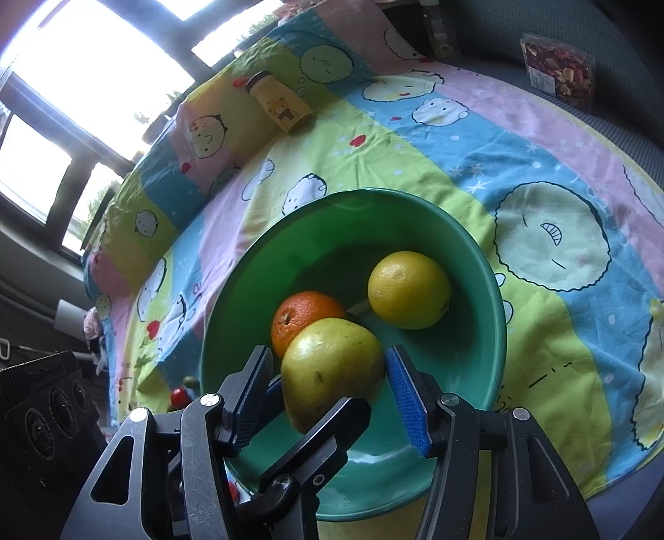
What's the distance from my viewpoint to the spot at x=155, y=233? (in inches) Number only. 21.2
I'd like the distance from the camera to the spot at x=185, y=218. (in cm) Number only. 53.7
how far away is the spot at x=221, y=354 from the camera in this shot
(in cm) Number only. 19.0
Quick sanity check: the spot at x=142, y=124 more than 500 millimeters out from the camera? Yes
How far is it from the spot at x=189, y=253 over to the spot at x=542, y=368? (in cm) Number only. 54.1
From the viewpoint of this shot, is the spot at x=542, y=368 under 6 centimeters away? No
